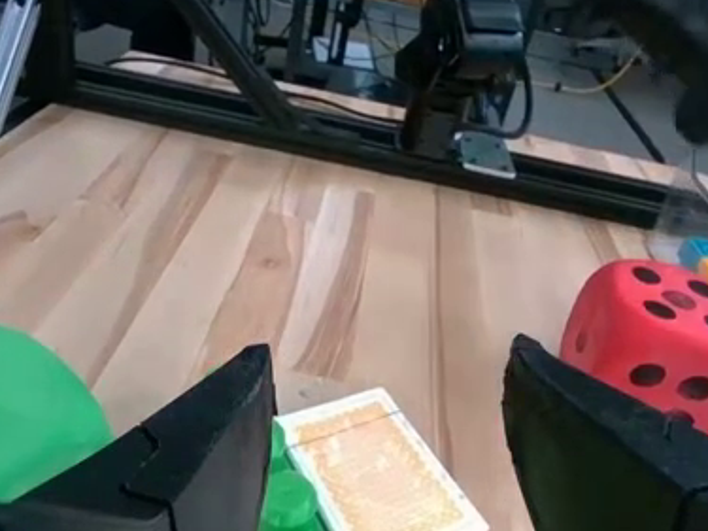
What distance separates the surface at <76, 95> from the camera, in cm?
about 57.4 centimeters
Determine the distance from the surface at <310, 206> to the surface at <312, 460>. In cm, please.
about 26.6 centimeters
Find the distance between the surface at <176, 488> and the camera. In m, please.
about 0.060 meters
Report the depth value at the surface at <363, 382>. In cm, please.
about 35.6 centimeters
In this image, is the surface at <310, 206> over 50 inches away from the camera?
no
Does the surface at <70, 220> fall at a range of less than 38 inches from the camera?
yes
